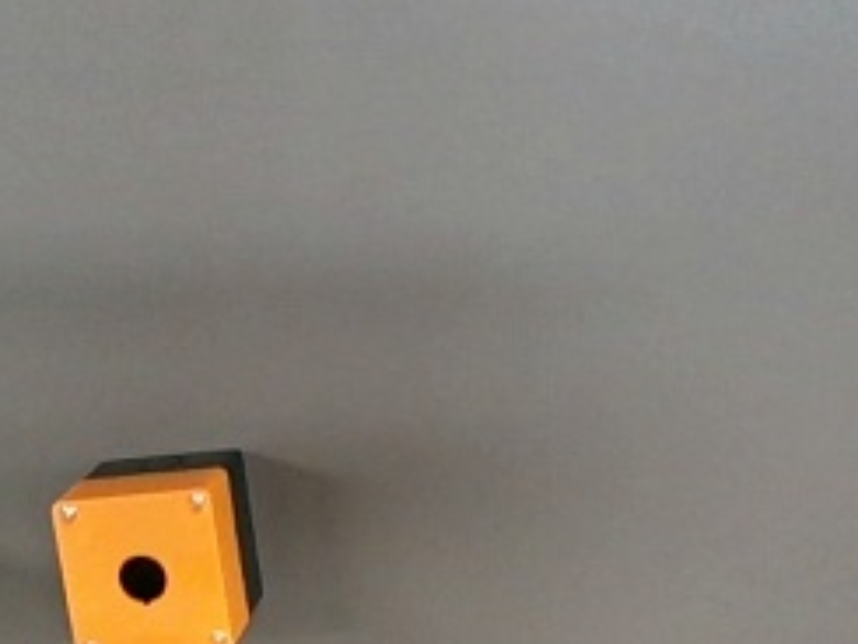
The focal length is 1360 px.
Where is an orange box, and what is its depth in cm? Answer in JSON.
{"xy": [152, 533], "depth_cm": 60.0}
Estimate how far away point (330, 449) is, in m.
0.658
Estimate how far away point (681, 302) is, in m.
0.642
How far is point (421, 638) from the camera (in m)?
0.673
